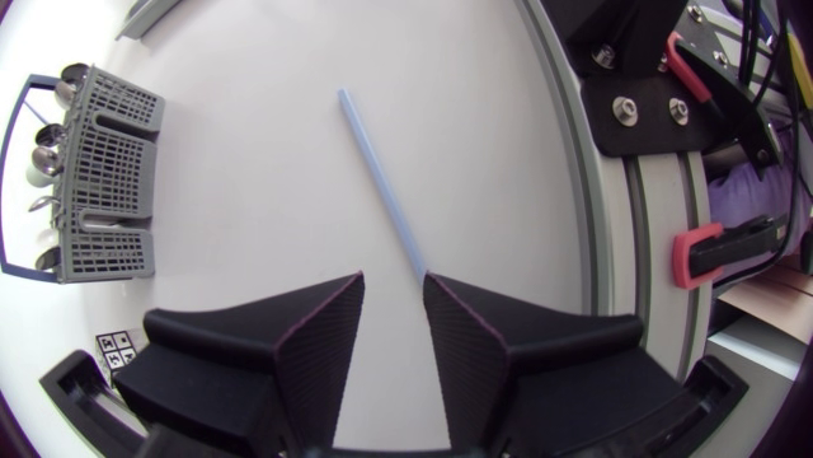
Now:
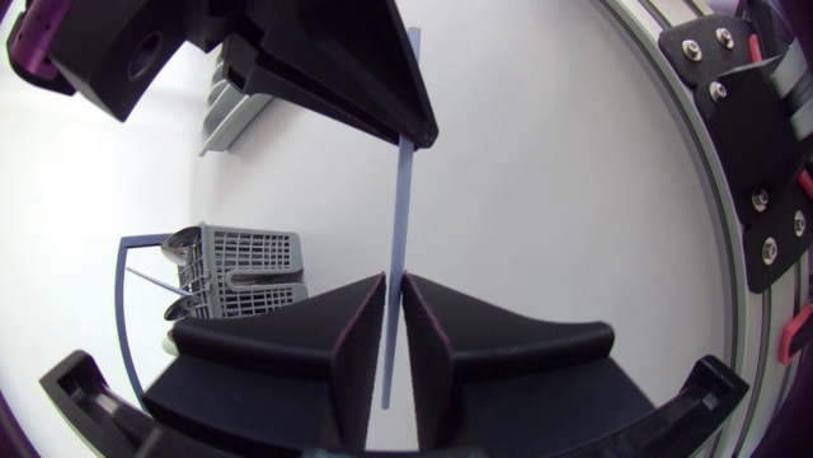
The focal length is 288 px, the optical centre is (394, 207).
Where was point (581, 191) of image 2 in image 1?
[399, 51]
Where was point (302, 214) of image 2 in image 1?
[175, 82]
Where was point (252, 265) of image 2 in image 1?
[117, 112]
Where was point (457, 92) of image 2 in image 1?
out of view
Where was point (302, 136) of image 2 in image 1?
[200, 19]
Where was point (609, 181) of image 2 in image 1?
[430, 46]
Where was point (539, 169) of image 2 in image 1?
[366, 33]
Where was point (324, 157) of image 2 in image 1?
[208, 33]
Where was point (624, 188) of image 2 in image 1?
[445, 53]
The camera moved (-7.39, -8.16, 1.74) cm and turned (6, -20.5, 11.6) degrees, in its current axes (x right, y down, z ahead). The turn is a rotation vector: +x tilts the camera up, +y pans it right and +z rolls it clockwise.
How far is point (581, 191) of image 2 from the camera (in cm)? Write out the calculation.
Match in image 1: (399, 51)
Lens distortion: too large to triangulate
Depth ~ 15.8 cm
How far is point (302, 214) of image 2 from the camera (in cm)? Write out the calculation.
Match in image 1: (175, 82)
Lens distortion: too large to triangulate
Depth ~ 32.4 cm
